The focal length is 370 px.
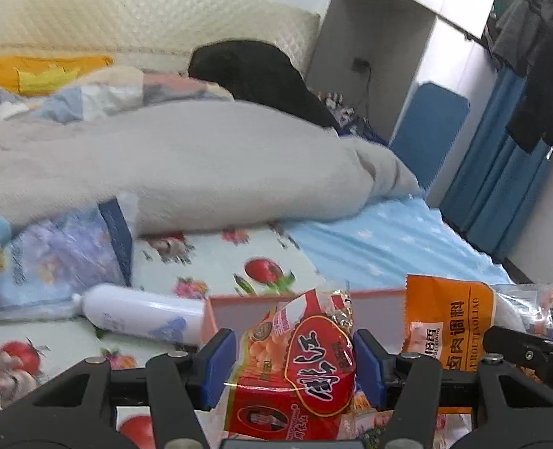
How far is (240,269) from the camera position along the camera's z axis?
62.1cm

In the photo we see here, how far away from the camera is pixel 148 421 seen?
0.346 m

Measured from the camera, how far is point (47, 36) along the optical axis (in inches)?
54.27

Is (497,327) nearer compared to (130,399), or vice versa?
(130,399)

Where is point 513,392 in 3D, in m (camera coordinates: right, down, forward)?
(0.060, 0.042, 0.073)

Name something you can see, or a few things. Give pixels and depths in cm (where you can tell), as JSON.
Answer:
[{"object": "flowered sheet", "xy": [61, 362]}, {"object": "blue plastic bag", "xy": [61, 257], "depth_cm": 44.3}, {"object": "white bottle", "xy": [146, 314], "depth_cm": 42.6}, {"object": "red snack packet", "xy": [296, 376], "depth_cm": 12.6}, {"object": "salmon-rimmed box", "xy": [376, 294], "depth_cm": 46.9}, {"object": "grey quilt", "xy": [146, 162], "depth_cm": 68.5}]

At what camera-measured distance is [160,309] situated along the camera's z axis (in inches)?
17.02

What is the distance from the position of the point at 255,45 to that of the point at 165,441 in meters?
1.338

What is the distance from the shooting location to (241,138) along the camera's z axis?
2.780 ft

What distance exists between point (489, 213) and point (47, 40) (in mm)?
2752

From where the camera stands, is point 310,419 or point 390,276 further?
point 390,276

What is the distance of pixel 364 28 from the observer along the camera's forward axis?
1.989 meters

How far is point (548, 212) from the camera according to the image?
1.924 meters

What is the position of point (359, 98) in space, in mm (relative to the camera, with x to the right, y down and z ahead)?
(501, -778, 2166)

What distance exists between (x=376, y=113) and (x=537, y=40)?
3.551 ft

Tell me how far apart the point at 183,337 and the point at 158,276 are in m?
0.151

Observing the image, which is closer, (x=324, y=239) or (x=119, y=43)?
(x=324, y=239)

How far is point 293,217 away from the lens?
0.786 meters
